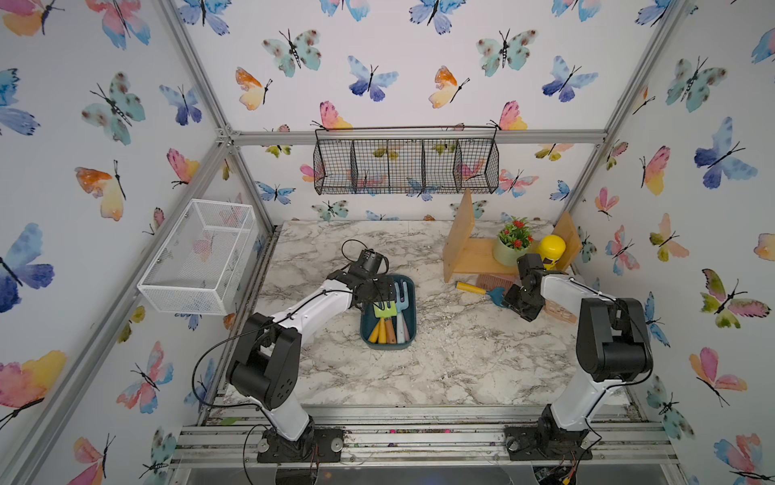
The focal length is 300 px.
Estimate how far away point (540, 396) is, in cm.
83.1
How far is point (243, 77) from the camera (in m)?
0.84
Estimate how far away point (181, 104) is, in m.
0.79
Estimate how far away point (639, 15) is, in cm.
73.9
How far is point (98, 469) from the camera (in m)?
0.56
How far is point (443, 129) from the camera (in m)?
0.97
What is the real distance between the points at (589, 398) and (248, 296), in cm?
104.1
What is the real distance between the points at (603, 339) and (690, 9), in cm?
80.0
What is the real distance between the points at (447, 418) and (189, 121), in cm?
105.5
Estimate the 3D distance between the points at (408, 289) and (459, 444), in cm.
45.1
